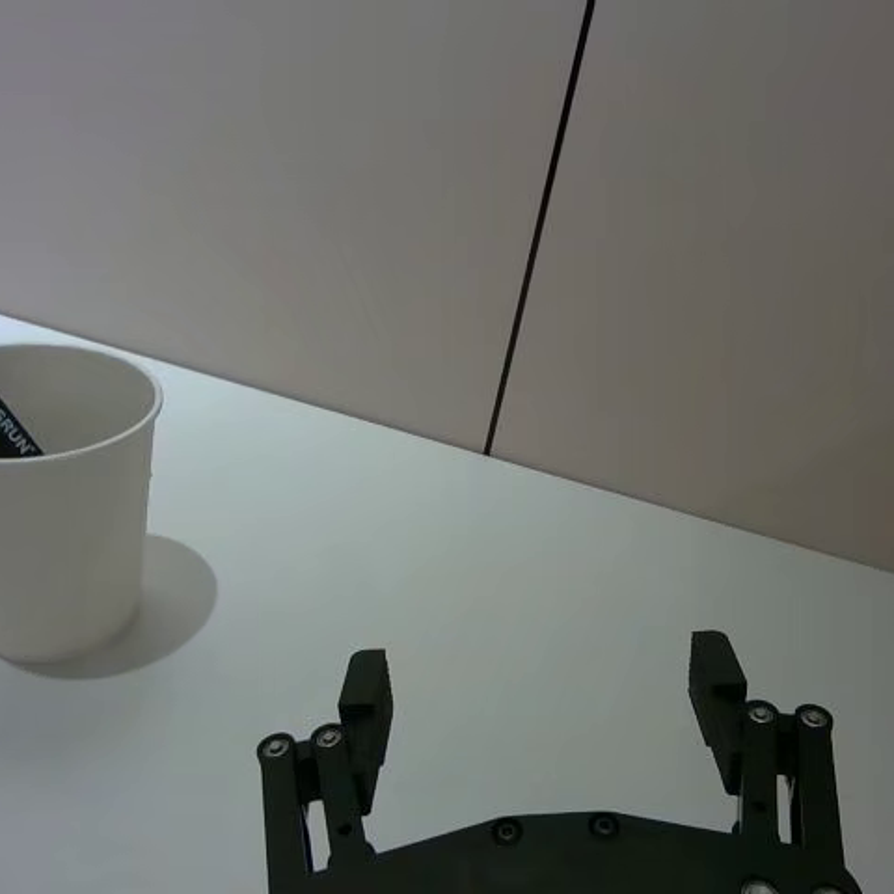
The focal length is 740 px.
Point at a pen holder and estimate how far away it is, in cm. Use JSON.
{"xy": [43, 501], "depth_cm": 25.1}
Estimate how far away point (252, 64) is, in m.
0.415
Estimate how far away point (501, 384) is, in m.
0.490
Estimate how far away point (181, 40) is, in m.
0.416
